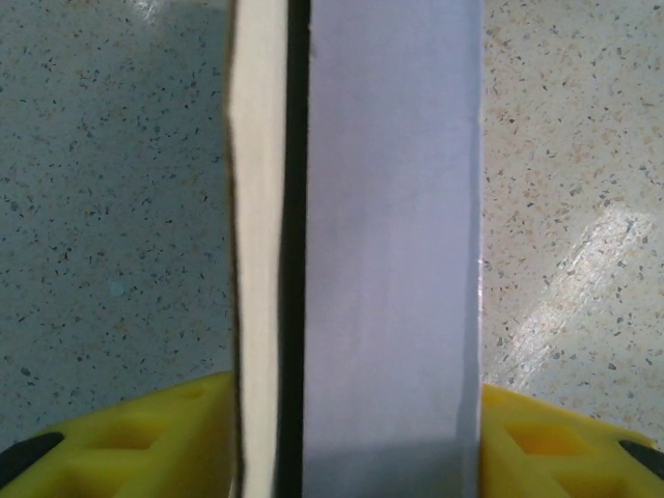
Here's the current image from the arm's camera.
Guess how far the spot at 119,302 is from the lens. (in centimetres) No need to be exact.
approximately 20 cm
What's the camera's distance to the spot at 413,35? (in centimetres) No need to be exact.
approximately 7 cm
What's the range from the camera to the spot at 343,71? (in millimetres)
approximately 66 mm
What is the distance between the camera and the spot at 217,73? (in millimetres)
approximately 202 mm
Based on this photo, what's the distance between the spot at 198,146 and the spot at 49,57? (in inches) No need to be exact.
approximately 4 in
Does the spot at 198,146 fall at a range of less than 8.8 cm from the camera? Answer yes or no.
no
